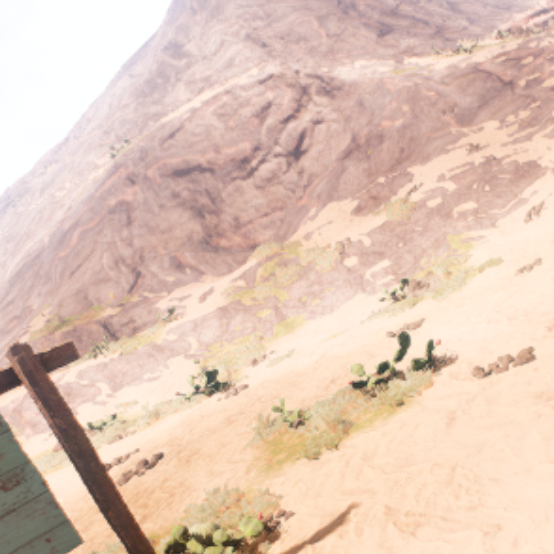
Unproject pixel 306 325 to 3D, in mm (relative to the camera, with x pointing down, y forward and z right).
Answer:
(1416, 17199, 876)

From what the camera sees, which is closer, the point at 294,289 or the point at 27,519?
the point at 27,519

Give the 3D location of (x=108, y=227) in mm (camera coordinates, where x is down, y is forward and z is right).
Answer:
(-1770, 27869, -6818)

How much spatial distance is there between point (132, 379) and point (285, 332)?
4.95m

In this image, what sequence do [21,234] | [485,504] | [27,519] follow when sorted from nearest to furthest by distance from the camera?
[485,504] < [27,519] < [21,234]

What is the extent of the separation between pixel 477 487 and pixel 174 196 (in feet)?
81.3

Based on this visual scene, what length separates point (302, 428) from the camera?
7782 millimetres

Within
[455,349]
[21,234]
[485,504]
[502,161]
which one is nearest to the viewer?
[485,504]

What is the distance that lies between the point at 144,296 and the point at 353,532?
2028cm

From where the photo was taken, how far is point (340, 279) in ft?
59.7

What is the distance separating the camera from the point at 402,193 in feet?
69.5

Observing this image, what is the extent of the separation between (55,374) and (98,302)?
152 inches

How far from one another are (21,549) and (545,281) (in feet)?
28.9

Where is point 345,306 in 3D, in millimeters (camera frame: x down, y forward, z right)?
(865, 16902, 1961)

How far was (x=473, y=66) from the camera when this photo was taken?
25.0m

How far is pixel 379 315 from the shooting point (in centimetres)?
1455

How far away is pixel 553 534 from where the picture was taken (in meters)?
3.17

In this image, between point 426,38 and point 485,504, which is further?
point 426,38

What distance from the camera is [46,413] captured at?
13.8ft

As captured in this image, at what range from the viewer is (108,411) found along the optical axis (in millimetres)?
17692

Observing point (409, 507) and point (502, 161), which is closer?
point (409, 507)

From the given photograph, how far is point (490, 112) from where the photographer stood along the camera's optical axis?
73.0 ft

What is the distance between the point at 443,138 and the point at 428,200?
466 cm
